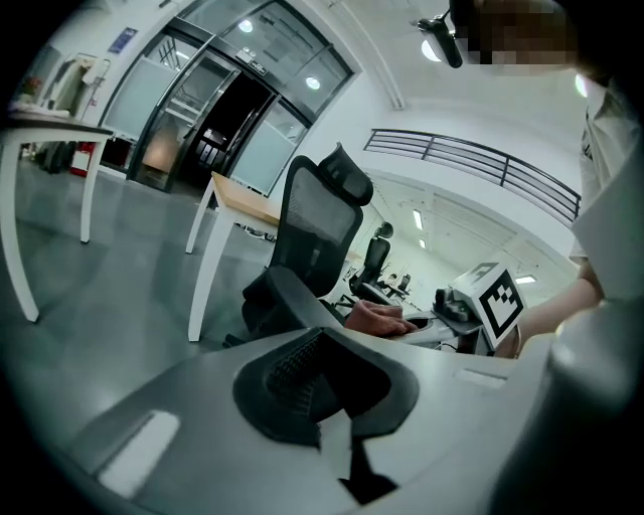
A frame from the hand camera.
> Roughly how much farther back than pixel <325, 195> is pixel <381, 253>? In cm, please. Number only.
88.3
